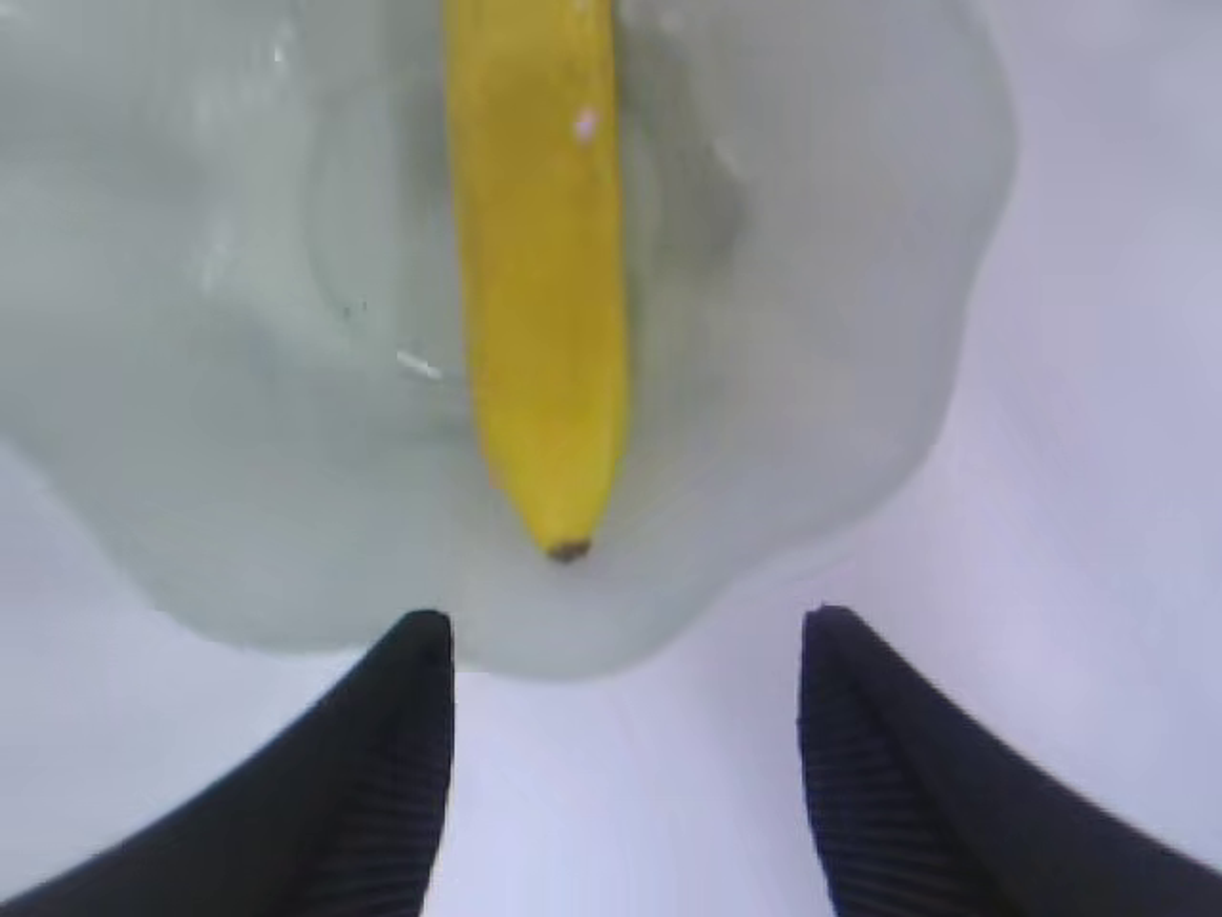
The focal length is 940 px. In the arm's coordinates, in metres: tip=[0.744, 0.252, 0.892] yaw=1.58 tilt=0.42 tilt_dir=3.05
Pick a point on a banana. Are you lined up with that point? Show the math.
Banana: pixel (537, 287)
Spot straight below the gripper: (601, 573)
Offset right in the picture ≈ -0.015 m
Offset up in the picture ≈ 0.066 m
Picture right, in the arm's axes = (cos(yaw), sin(yaw)) = (cos(1.58), sin(1.58)) = (-0.009, 1.000)
Picture up, in the arm's axes = (-sin(yaw), cos(yaw)) = (-1.000, -0.009)
Move = offset right × picture right + offset up × picture up = -0.015 × (-0.009, 1.000) + 0.066 × (-1.000, -0.009) = (-0.066, -0.016) m
Target = tip + move = (0.744, 0.252) + (-0.066, -0.016) = (0.678, 0.236) m
Length of the move = √((-0.066)² + (-0.016)²) = 0.068 m
Lined up (within 0.02 m)? 0.068 ≥ 0.02, so no
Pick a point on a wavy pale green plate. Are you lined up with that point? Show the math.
Wavy pale green plate: pixel (821, 287)
Spot straight below the gripper: (601, 573)
Offset right in the picture ≈ 0.057 m
Offset up in the picture ≈ 0.074 m
Picture right, in the arm's axes = (cos(yaw), sin(yaw)) = (cos(1.58), sin(1.58)) = (-0.009, 1.000)
Picture up, in the arm's axes = (-sin(yaw), cos(yaw)) = (-1.000, -0.009)
Move = offset right × picture right + offset up × picture up = 0.057 × (-0.009, 1.000) + 0.074 × (-1.000, -0.009) = (-0.075, 0.056) m
Target = tip + move = (0.744, 0.252) + (-0.075, 0.056) = (0.669, 0.308) m
Length of the move = √((-0.075)² + 0.056²) = 0.094 m
Lined up (within 0.02 m)? 0.094 ≥ 0.02, so no
